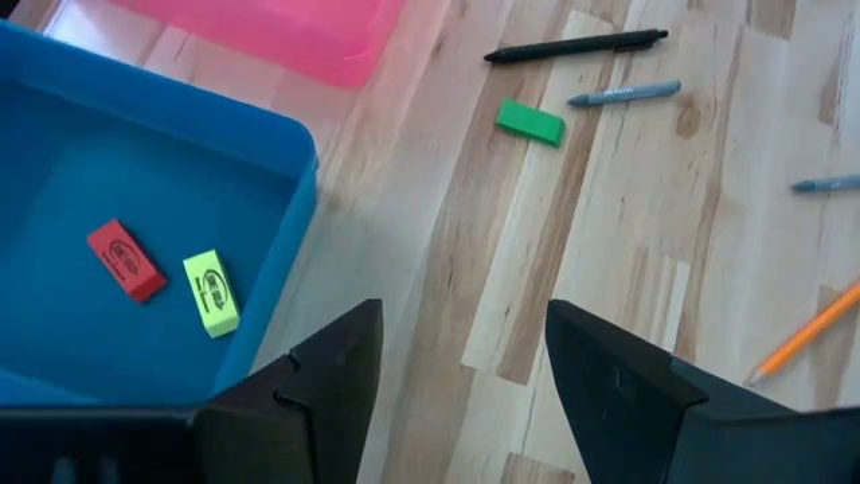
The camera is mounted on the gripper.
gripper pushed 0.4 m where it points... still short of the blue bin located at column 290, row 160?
No.
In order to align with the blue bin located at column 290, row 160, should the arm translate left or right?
Left.
